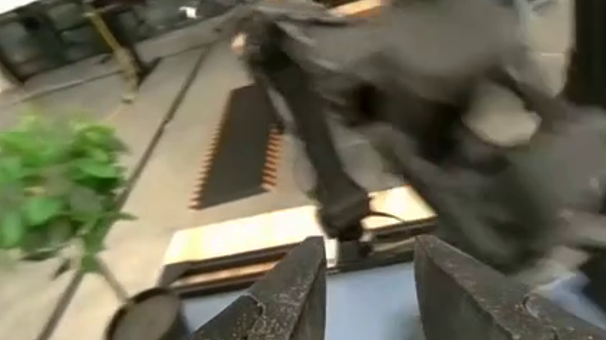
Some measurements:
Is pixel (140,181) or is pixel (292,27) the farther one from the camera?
pixel (140,181)

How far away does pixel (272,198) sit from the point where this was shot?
236 cm

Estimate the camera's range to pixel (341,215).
67 cm

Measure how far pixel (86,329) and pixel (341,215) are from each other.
180 cm

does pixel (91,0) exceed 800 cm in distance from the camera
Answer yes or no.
no

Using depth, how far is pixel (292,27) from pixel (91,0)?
406 cm

